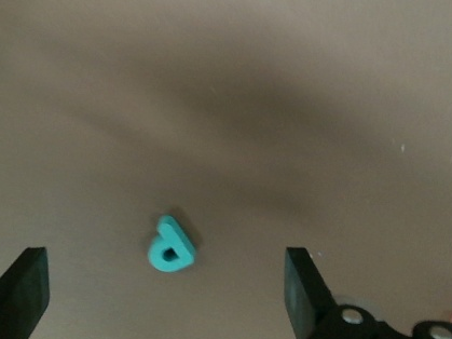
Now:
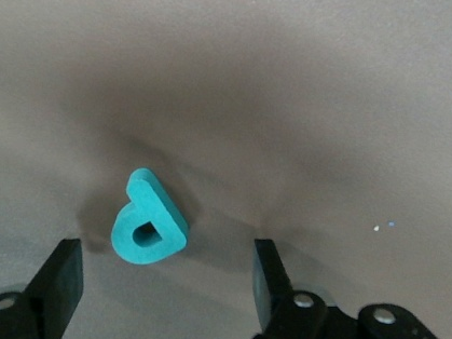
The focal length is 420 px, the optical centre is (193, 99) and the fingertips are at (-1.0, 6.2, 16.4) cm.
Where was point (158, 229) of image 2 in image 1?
[176, 252]
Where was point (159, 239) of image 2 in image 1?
[176, 257]
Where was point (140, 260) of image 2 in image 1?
[165, 269]
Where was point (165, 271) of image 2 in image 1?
[180, 276]
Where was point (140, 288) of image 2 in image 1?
[165, 285]
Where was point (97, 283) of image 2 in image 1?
[138, 281]
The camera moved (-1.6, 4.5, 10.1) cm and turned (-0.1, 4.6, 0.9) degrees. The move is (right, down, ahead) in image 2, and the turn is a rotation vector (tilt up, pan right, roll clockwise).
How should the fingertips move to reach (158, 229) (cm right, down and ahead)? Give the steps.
In image 1: (176, 252)
Lens distortion: small
Corrected for the turn = (176, 252) rotated by (0.1, -4.6, -0.9) degrees = (144, 253)
Parallax in y = 253 − 229 = 24 px
Pixels from centre = 253 − 99 = 154 px
Depth = (focal length × move down − pixels from centre × move ahead) / parallax = (420 × 4.5 − 154 × 10.1) / 24 = (1890 − 1555.4) / 24 = 334.6 / 24 = 13.9 cm
Right of the camera = (x − centre x) × depth / focal length = (158 − 193) × 13.9 / 420 = -1.2 cm
Down from the camera = (y − centre y) × depth / focal length = (229 − 99) × 13.9 / 420 = 4.3 cm
Offset = (right, down, depth) − fingertips = (-1.2, 4.3, 13.9) − (-1.0, 6.2, 16.4) = (-0.2, -1.9, -2.5) cm
Would closing now pinch that exact spot? no
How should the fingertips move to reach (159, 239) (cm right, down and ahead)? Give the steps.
In image 1: (176, 257)
Lens distortion: small
Corrected for the turn = (176, 257) rotated by (0.1, -4.6, -0.9) degrees = (145, 258)
Parallax in y = 258 − 239 = 19 px
Pixels from centre = 258 − 99 = 159 px
Depth = (focal length × move down − pixels from centre × move ahead) / parallax = (420 × 4.5 − 159 × 10.1) / 19 = (1890 − 1605.9) / 19 = 284.1 / 19 = 15.0 cm
Right of the camera = (x − centre x) × depth / focal length = (159 − 193) × 15.0 / 420 = -1.2 cm
Down from the camera = (y − centre y) × depth / focal length = (239 − 99) × 15.0 / 420 = 5.0 cm
Offset = (right, down, depth) − fingertips = (-1.2, 5.0, 15.0) − (-1.0, 6.2, 16.4) = (-0.2, -1.2, -1.4) cm
Would closing now pinch that exact spot? maybe
